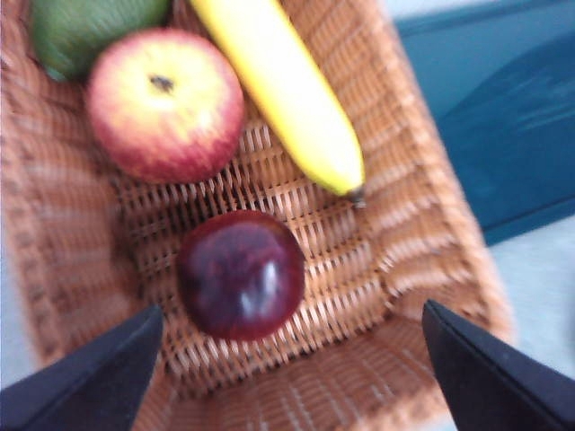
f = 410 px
If the photo were rotated 90 degrees clockwise, which would be further left: the banana or the plum?
The plum
Judged from the camera's view, is the sentence 'the green fruit at (85,28) is not on the gripper's right' true or false?
True
With pixel columns counted from the left edge, is the green fruit at (85,28)'s column minus the centre column negative or positive?
Negative
